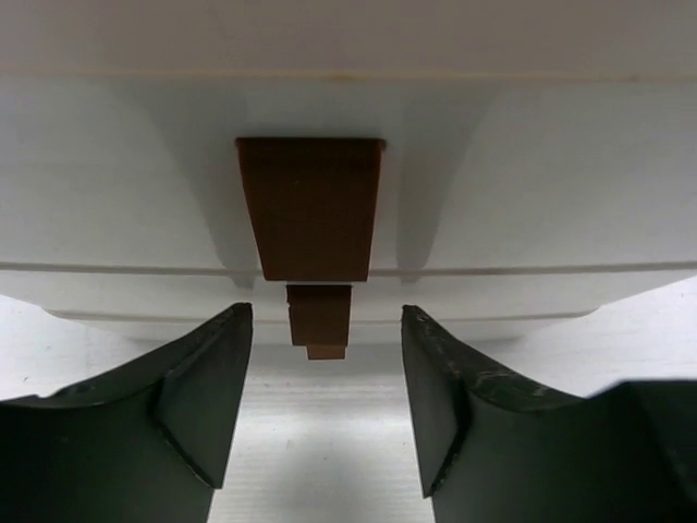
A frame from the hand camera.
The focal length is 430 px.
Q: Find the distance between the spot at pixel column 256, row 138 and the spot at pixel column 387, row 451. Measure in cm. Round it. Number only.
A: 22
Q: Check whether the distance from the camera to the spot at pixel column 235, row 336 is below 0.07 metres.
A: no
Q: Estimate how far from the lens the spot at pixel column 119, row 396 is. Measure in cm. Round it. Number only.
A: 7
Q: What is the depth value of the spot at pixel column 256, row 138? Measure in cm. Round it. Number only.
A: 6
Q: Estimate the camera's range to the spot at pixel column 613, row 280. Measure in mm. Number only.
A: 136
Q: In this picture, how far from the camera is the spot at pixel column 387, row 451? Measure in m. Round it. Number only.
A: 0.24
